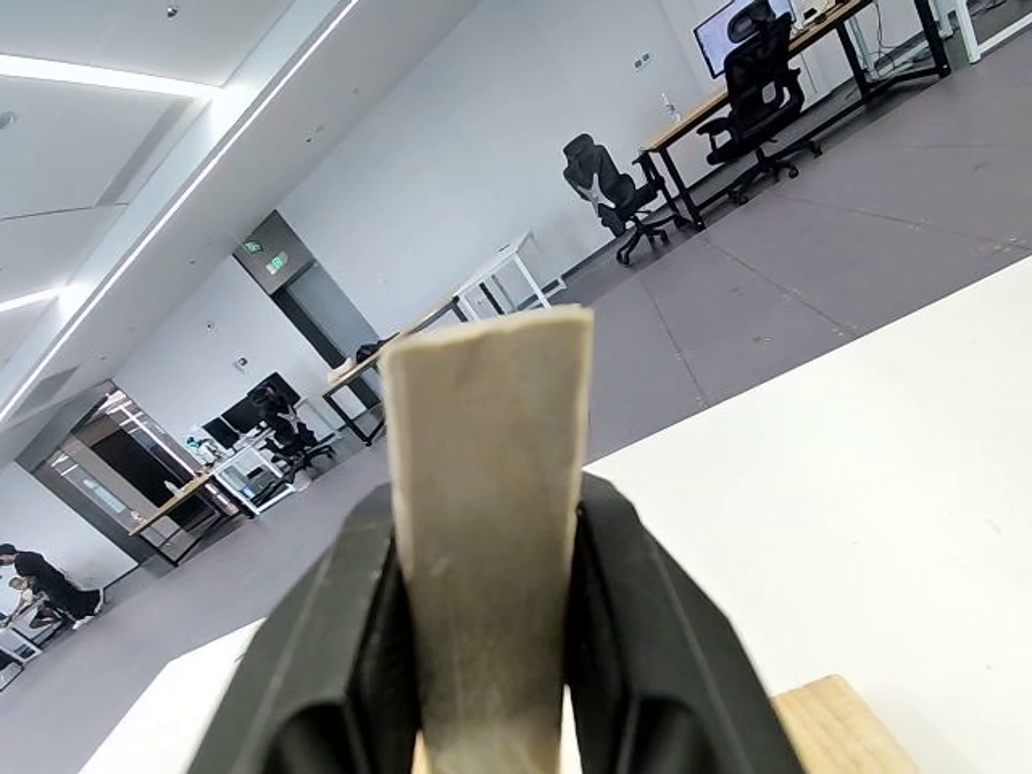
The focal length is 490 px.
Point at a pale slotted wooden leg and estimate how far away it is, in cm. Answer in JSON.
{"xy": [486, 395], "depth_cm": 5.9}
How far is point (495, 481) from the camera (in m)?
0.062
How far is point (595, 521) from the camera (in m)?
0.069
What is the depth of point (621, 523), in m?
0.069
